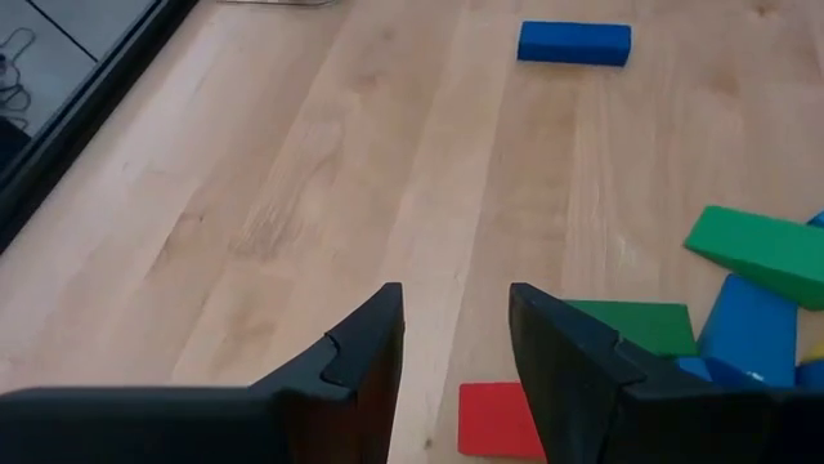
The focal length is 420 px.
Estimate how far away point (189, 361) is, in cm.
21.6
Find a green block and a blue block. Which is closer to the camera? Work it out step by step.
Green block: pixel (767, 249), depth ≈ 18.9 cm
Blue block: pixel (559, 43), depth ≈ 27.6 cm
Depths: 18.9 < 27.6
Closer to the camera: green block
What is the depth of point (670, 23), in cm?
29.1
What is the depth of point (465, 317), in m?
0.209
